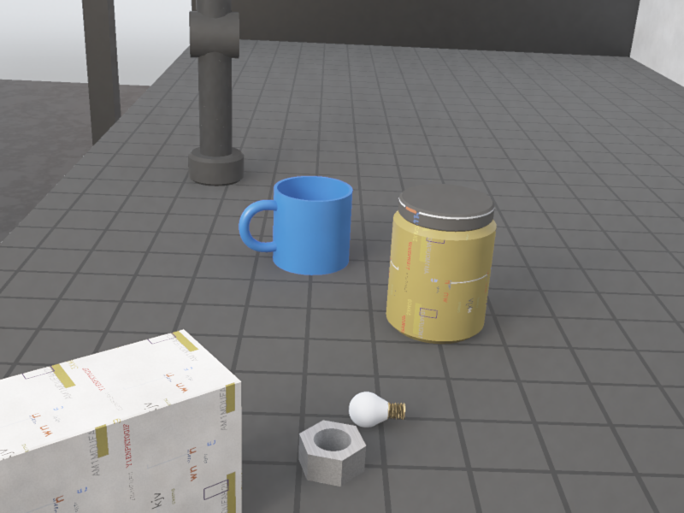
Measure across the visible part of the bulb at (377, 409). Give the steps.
True span ≈ 3.9 cm
Edges: (349, 409), (404, 409)
Apparent span = 404 − 349 = 55 px
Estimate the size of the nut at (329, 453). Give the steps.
True span ≈ 4.2 cm
Edges: (299, 452), (364, 455)
Apparent span = √((364 − 299)² + (455 − 452)²) = 65 px
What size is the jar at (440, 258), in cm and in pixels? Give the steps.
True span ≈ 13.5 cm
Edges: (431, 343), (449, 185)
Apparent span = √((449 − 431)² + (343 − 185)²) = 159 px
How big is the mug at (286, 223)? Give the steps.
True span ≈ 10.7 cm
Edges: (239, 221), (349, 227)
Apparent span = √((349 − 239)² + (227 − 221)²) = 110 px
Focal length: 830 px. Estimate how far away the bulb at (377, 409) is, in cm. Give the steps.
Depth = focal length × true span ÷ apparent span = 830 × 3.9 ÷ 55 = 58.9 cm
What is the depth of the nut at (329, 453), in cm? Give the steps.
Depth = focal length × true span ÷ apparent span = 830 × 4.2 ÷ 65 = 53.6 cm
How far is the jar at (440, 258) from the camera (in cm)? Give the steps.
Depth = focal length × true span ÷ apparent span = 830 × 13.5 ÷ 159 = 70.5 cm
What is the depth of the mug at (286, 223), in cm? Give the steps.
Depth = focal length × true span ÷ apparent span = 830 × 10.7 ÷ 110 = 80.7 cm
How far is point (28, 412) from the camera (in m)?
0.417
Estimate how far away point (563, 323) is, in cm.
74.6
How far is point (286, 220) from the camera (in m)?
0.802
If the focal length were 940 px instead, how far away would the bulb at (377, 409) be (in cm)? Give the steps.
Depth = focal length × true span ÷ apparent span = 940 × 3.9 ÷ 55 = 66.7 cm
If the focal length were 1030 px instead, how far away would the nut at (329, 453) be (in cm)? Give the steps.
Depth = focal length × true span ÷ apparent span = 1030 × 4.2 ÷ 65 = 66.6 cm
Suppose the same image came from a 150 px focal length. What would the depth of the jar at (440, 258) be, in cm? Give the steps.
Depth = focal length × true span ÷ apparent span = 150 × 13.5 ÷ 159 = 12.7 cm
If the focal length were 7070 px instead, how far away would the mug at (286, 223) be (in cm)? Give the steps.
Depth = focal length × true span ÷ apparent span = 7070 × 10.7 ÷ 110 = 687.7 cm
